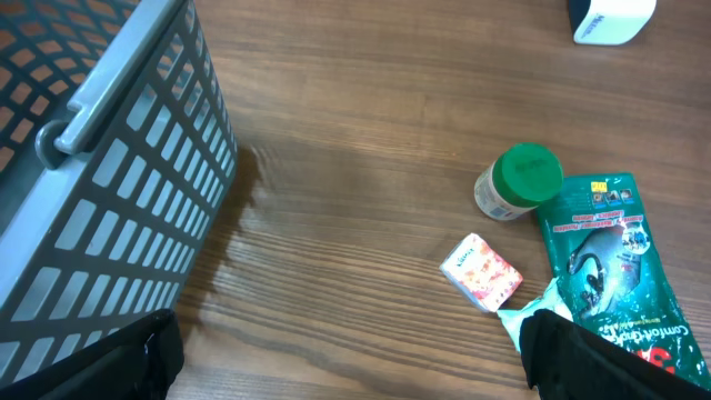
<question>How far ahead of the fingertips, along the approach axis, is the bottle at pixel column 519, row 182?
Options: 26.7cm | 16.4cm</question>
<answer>26.7cm</answer>
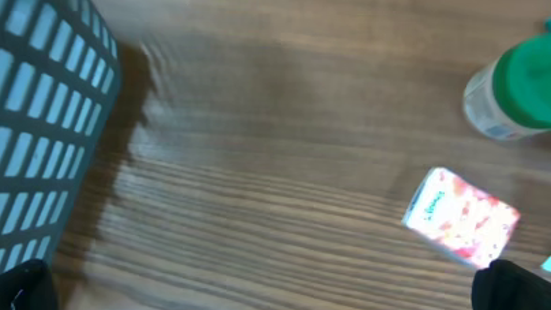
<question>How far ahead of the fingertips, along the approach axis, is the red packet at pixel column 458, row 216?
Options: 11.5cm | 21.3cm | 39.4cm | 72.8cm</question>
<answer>21.3cm</answer>
